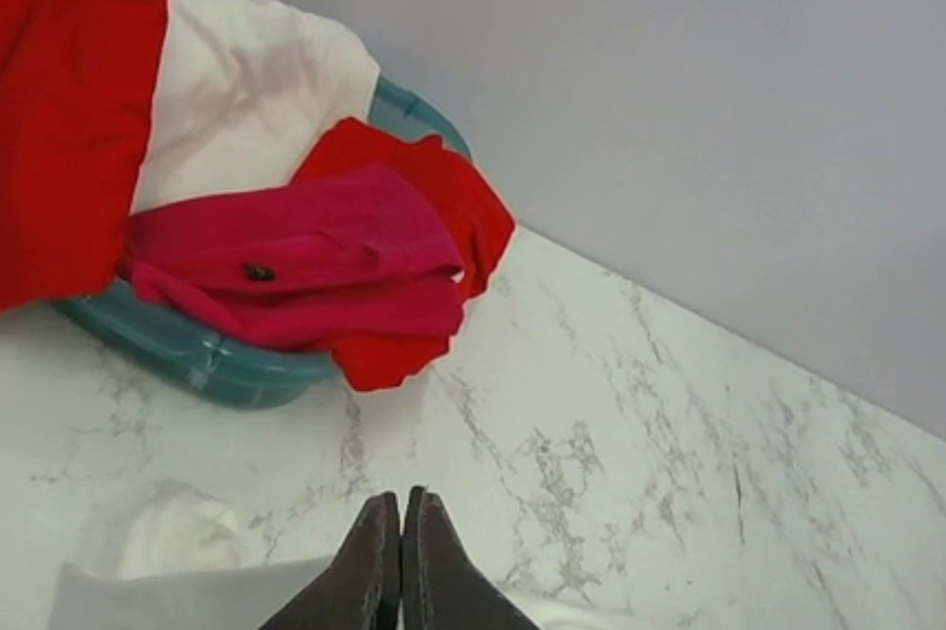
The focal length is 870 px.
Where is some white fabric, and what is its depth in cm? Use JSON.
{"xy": [259, 74], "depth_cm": 64.7}
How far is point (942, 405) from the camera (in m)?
0.894
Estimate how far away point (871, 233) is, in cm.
77.4
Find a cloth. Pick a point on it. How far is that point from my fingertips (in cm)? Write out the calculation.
Where the fingertips would meet: pixel (402, 517), depth ≈ 14.9 cm
Cloth: pixel (314, 261), depth ≈ 54.6 cm
Ahead = object depth − fingertip depth = 54.6 − 14.9 = 39.7 cm
Right of the fingertips ≈ -6.0 cm
Down from the fingertips ≈ -11.1 cm
Total distance = √(ahead² + right² + down²) = √(39.7² + (-6.0)² + (-11.1)²) = 41.7 cm
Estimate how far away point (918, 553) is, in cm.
78.0
